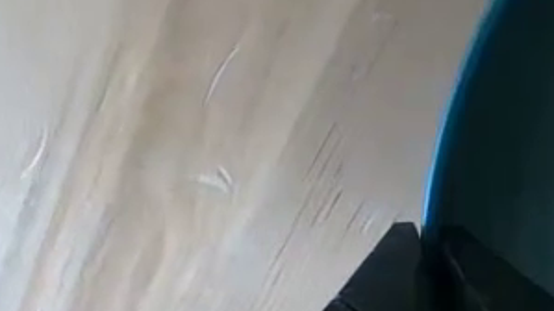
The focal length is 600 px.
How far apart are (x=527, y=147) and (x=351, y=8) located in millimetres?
45

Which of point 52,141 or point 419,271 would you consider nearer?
point 419,271

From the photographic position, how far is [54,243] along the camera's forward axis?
5.45 inches

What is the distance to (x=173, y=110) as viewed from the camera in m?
0.127

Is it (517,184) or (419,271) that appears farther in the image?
(517,184)

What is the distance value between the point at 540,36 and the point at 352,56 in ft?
0.120

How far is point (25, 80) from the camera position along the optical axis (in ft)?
0.426

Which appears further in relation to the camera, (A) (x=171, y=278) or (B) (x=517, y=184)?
(A) (x=171, y=278)

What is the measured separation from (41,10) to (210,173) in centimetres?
4.5

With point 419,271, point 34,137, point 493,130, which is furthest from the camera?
point 34,137

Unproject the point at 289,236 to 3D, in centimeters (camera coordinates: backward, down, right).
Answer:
(-13.1, 1.7, 0.3)

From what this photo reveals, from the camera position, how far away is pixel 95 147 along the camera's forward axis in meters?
0.132

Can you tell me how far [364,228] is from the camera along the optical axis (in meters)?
0.128

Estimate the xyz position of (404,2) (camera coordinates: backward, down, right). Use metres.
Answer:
(-0.115, -0.030, 0.025)

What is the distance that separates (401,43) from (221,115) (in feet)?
0.129

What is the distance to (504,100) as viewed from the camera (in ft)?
0.366

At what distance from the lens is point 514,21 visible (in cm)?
10.8

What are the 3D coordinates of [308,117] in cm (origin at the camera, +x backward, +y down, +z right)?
(-12.4, -0.8, 0.7)

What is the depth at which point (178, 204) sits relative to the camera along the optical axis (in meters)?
0.132

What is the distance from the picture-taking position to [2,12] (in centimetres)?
12.7

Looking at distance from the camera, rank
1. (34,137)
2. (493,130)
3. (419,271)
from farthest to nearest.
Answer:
(34,137) → (493,130) → (419,271)

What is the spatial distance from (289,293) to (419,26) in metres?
0.064
